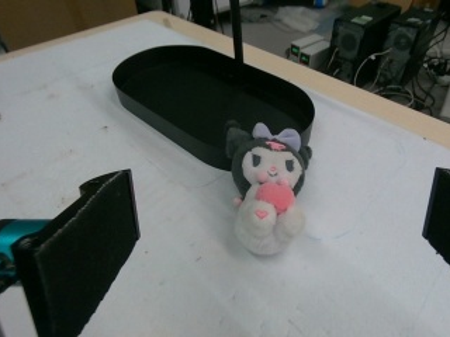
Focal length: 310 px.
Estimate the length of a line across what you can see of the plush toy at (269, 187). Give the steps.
True size ≈ 11.0 cm
Endpoints: (269, 131), (269, 254)
Size in the image = 254 - 131 = 123 px
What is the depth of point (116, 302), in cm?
22.3
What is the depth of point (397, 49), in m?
1.520
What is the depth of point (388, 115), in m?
0.416
